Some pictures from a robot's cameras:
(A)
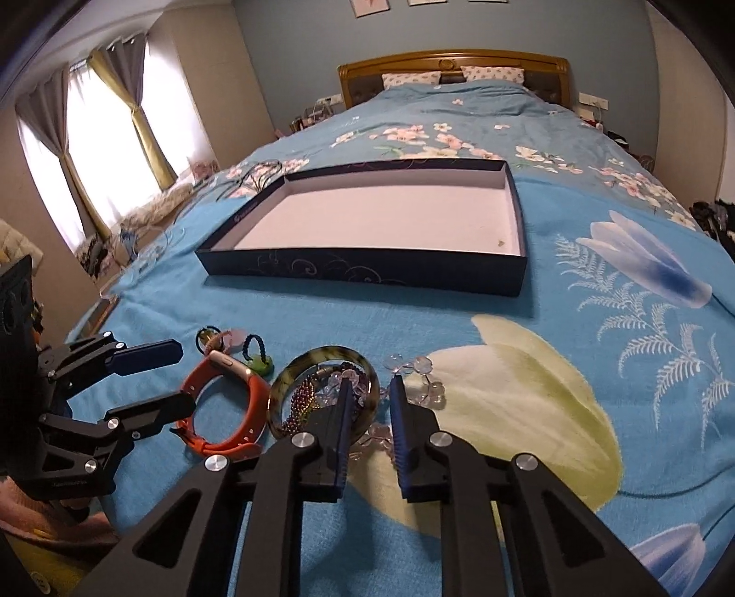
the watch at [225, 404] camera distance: 6 inches
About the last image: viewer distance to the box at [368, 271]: 8 inches
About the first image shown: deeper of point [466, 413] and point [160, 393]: Point [160, 393]
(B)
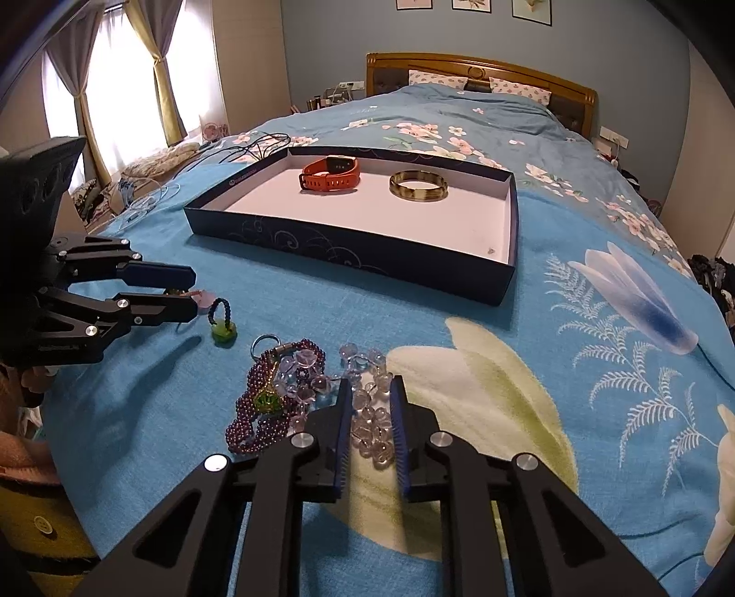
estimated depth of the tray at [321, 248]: 8 inches
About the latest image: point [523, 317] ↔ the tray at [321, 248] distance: 6 inches
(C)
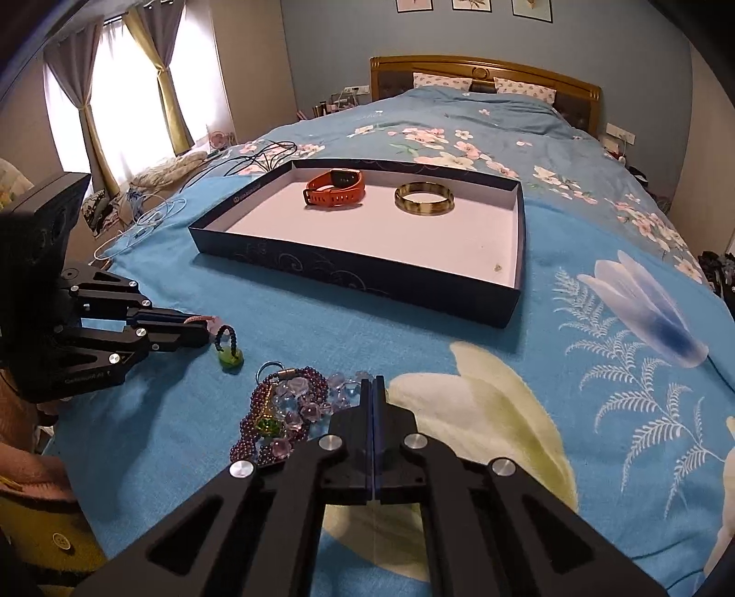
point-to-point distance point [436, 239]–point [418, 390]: 5 inches
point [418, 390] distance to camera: 6 inches
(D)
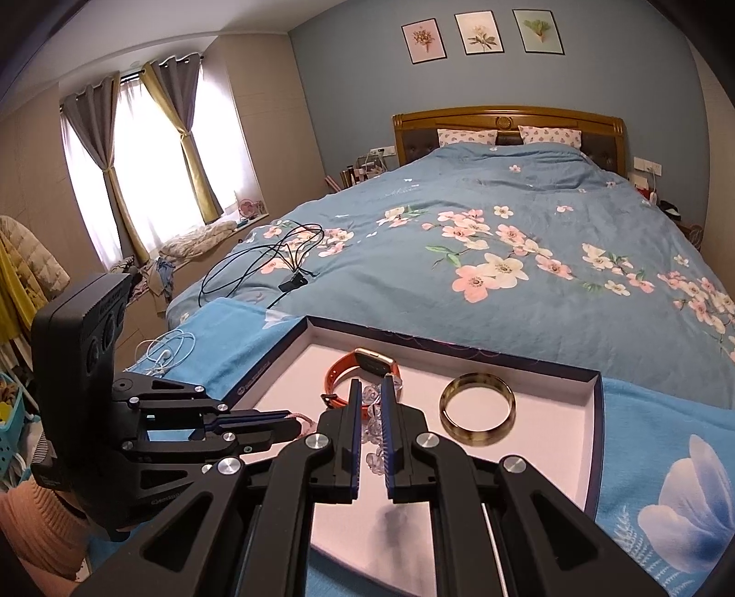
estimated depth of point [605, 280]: 16 inches
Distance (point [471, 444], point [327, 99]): 116 inches
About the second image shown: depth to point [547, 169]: 25 inches
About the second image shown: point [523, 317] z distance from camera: 6 inches
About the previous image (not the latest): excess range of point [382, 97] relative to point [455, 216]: 61 inches
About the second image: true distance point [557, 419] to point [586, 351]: 2 inches
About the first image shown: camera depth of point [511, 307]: 6 inches
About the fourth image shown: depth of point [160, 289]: 64 inches
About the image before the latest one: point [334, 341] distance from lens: 7 inches
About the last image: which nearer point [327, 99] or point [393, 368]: Point [393, 368]
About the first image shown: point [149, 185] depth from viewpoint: 68 inches
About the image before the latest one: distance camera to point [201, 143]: 76 inches
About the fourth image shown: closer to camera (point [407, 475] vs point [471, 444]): Point [407, 475]
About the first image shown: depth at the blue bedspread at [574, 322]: 6 inches
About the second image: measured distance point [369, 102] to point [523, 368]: 68 inches
